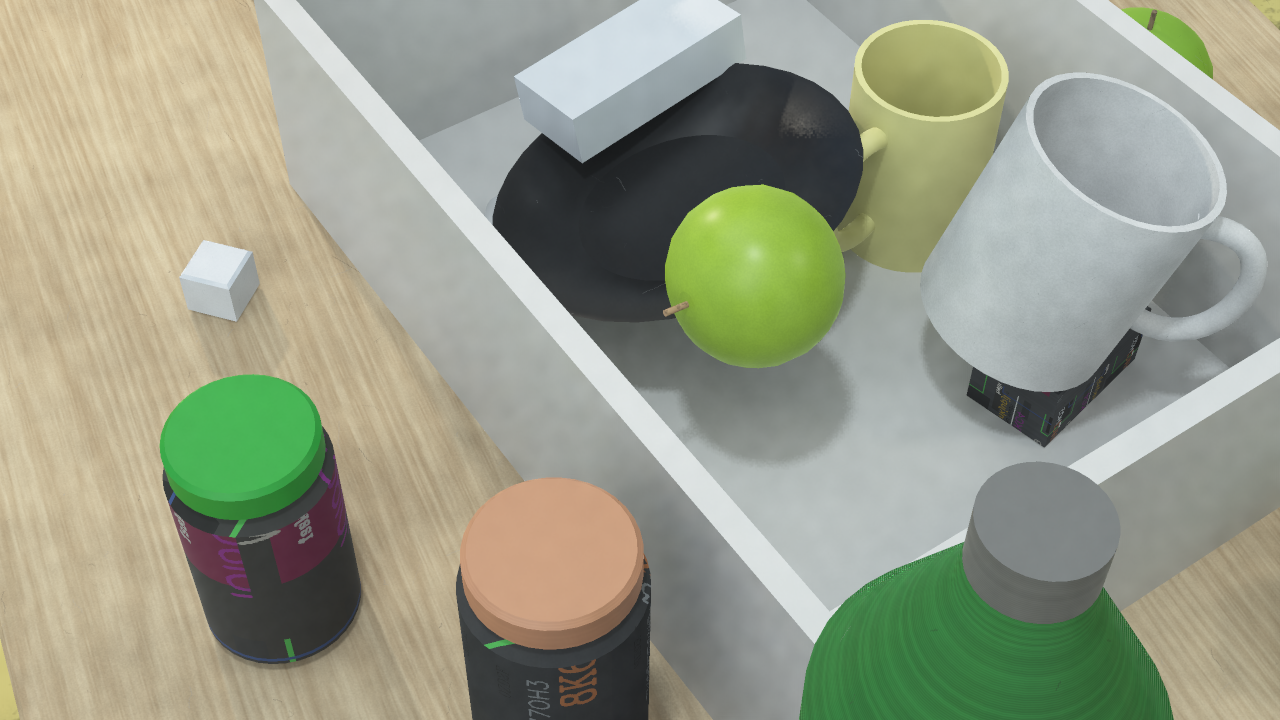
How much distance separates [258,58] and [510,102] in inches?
5.35

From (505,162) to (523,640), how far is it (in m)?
0.369

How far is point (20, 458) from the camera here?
2.524 feet

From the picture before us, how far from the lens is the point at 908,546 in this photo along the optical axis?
74.0 cm

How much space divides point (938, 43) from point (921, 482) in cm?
20.0

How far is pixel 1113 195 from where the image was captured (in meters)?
0.747

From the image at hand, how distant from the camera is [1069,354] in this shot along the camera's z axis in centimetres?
71.6

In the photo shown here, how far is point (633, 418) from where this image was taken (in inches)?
24.91

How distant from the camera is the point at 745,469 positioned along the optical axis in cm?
76.4

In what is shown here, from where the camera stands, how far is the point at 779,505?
752mm

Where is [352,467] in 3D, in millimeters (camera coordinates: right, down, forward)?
(-121, 45, 767)

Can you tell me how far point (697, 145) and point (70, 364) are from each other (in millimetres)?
294

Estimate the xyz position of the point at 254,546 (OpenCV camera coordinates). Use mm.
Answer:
(-135, 65, 639)

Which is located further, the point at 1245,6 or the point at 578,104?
the point at 1245,6

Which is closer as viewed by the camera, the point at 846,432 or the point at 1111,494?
the point at 1111,494

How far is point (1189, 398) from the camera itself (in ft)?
2.100
